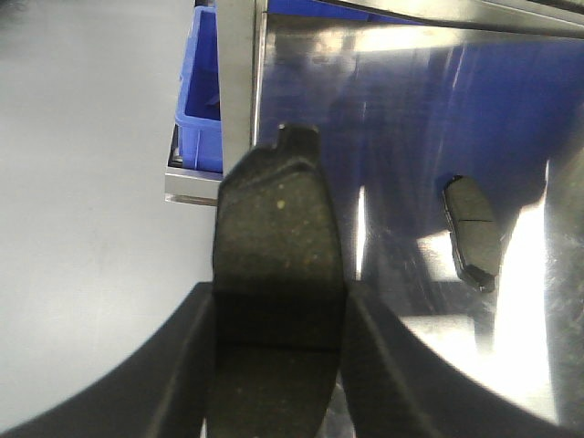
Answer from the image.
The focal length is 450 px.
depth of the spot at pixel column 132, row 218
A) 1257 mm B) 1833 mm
A) 1257 mm
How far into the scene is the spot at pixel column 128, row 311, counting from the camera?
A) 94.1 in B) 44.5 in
B) 44.5 in
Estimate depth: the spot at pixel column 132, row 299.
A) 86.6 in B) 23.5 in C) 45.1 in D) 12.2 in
C) 45.1 in
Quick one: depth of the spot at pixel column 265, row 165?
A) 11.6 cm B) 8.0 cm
A) 11.6 cm
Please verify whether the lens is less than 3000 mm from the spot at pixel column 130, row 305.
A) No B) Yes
B) Yes
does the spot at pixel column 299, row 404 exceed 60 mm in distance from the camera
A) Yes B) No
A) Yes
